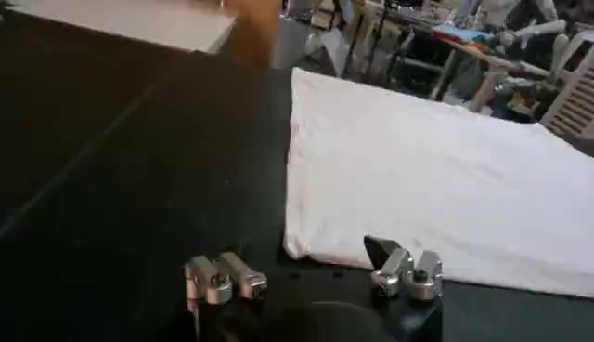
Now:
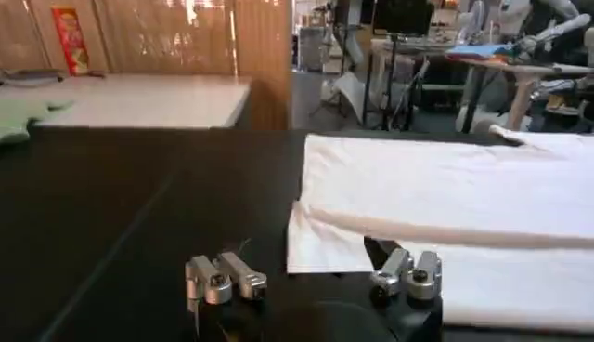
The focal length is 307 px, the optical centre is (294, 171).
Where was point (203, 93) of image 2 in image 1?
[188, 15]
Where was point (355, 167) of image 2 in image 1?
[322, 109]
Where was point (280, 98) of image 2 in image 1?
[264, 39]
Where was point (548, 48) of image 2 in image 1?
[522, 46]
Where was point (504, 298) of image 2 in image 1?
[410, 214]
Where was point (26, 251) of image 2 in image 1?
[20, 120]
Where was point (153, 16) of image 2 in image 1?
out of view
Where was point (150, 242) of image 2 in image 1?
[136, 133]
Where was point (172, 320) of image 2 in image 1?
[156, 189]
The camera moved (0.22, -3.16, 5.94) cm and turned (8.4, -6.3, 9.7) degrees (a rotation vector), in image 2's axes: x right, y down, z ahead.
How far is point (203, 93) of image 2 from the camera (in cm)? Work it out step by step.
In image 1: (188, 15)
Lens distortion: small
With the camera's turn undone = (188, 15) rotated by (-8.4, 6.3, -9.7) degrees = (210, 87)
Disparity in x = 210 - 203 = 7 px, too small to triangulate
Estimated depth ~ 83.9 cm
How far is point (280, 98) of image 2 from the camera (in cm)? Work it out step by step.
In image 1: (264, 39)
Lens distortion: small
With the camera's turn undone = (264, 39) rotated by (-8.4, 6.3, -9.7) degrees = (281, 94)
Disparity in y = 94 - 98 = -4 px, too small to triangulate
Estimated depth ~ 101.9 cm
